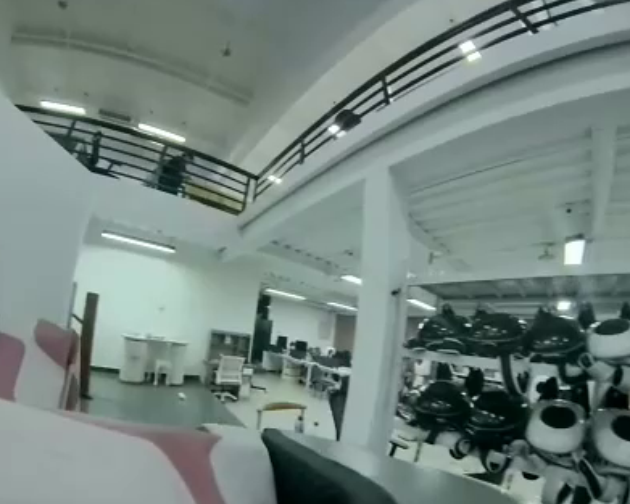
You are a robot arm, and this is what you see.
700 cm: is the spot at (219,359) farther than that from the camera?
No.
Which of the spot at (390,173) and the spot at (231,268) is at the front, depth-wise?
When the spot at (390,173) and the spot at (231,268) are compared by distance to the camera, the closer is the spot at (390,173).
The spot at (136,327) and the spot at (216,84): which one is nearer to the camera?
Of the two, the spot at (136,327) and the spot at (216,84), the one nearest the camera is the spot at (136,327).
